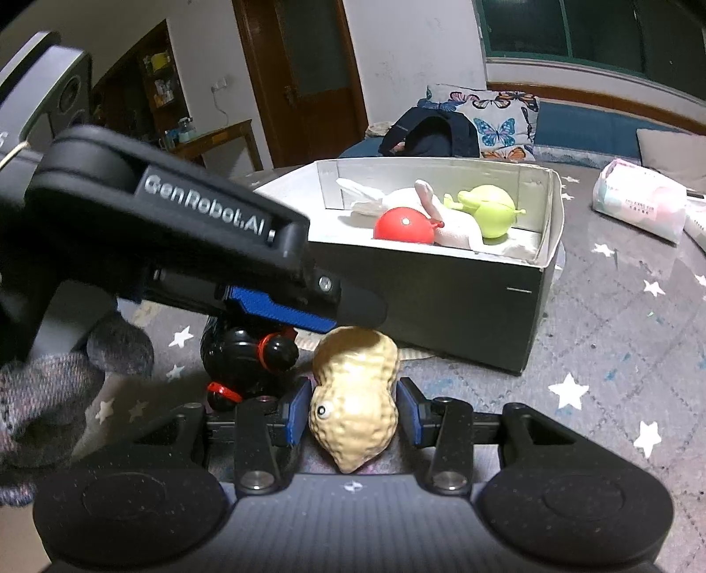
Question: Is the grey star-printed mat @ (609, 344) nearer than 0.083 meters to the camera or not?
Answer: no

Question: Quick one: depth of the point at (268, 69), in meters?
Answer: about 1.88 meters

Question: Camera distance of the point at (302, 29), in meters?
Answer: about 1.71 meters

